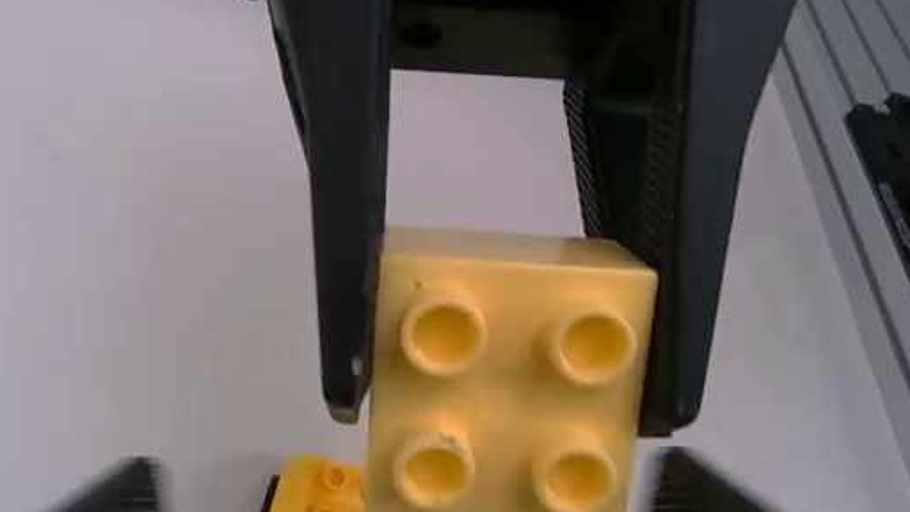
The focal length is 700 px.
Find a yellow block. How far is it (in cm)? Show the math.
Pixel: (514, 402)
Opposite edges: (370, 390), (639, 411)
Apparent size = √((639 - 370)² + (411 - 390)²) = 270 px
True size ≈ 3.2 cm
Depth = focal length × true size / apparent size = 700 × 3.2 / 270 = 8.3 cm
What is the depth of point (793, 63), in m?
0.544
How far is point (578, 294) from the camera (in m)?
0.079
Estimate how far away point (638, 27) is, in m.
0.105
